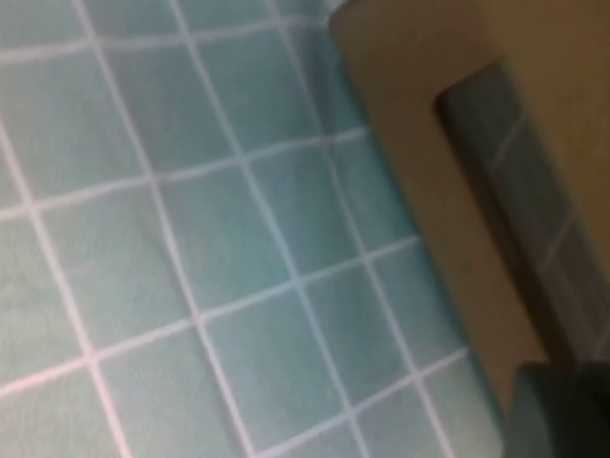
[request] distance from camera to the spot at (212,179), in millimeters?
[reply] It's 289 millimeters away.
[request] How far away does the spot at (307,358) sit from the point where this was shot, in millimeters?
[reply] About 287 millimeters from the camera.
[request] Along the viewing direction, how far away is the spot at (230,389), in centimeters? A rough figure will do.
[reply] That's 26 centimeters.
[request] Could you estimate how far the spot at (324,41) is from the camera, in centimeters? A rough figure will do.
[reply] It's 35 centimeters away.
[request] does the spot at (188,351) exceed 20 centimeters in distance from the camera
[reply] yes
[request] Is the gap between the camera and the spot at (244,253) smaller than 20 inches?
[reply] yes
